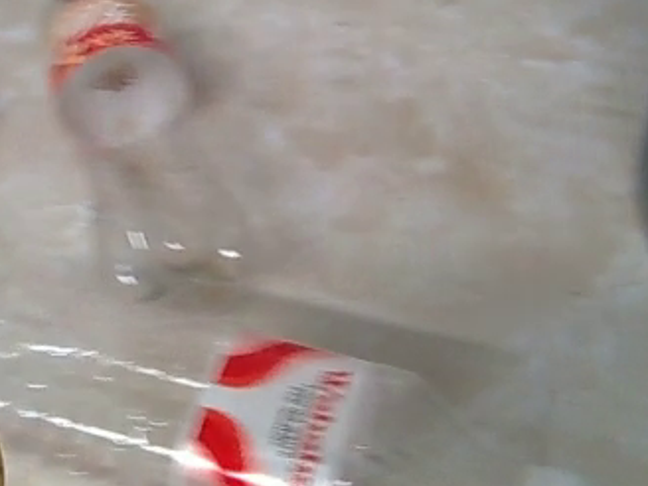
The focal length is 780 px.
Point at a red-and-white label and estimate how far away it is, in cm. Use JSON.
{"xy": [277, 417], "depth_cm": 23.6}
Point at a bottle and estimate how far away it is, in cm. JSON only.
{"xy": [166, 216], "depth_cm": 36.7}
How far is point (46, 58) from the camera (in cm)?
44.5
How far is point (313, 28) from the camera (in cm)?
45.2
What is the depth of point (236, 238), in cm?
35.7
